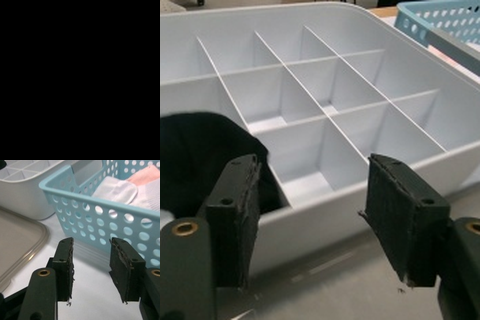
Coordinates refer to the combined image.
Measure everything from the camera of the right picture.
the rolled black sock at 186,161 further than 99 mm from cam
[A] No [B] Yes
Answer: B
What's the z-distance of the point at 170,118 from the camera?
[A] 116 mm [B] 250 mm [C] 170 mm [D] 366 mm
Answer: C
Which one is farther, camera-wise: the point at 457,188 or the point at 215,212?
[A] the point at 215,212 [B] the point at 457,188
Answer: B
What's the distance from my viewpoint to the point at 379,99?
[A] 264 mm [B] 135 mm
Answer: A
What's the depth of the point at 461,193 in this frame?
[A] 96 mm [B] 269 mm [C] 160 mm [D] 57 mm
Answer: B
